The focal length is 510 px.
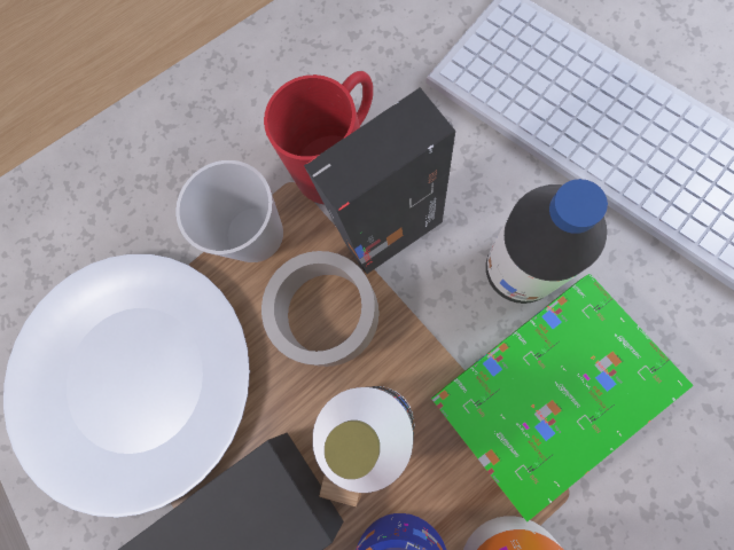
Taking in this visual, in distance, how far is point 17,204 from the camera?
53.7cm

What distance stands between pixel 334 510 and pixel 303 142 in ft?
1.121

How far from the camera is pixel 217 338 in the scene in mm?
471

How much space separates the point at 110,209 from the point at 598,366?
49.1 centimetres

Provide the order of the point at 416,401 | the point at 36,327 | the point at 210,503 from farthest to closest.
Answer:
the point at 36,327, the point at 416,401, the point at 210,503

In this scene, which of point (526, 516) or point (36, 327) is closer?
point (526, 516)

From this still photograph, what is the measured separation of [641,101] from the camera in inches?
18.78

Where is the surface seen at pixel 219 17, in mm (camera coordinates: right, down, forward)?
(-437, -763, 1497)

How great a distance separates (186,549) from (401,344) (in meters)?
0.238

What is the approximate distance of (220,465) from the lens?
1.503ft

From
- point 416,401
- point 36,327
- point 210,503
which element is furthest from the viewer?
point 36,327

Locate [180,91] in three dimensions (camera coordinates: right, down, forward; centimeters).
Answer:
(-20.1, -19.9, 54.6)

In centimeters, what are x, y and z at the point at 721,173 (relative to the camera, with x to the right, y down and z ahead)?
(32.0, -9.1, 45.5)

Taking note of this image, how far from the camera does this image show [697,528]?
0.412 metres

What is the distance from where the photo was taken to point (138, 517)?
45.8 centimetres

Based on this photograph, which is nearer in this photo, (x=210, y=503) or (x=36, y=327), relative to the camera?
(x=210, y=503)

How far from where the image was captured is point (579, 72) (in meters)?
0.486

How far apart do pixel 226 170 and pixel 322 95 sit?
0.106 meters

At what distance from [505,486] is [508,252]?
7.46 inches

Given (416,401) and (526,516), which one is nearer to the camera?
(526,516)

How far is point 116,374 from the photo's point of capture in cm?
48.2

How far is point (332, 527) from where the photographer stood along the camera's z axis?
0.400 meters

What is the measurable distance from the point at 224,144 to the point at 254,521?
36.0 cm
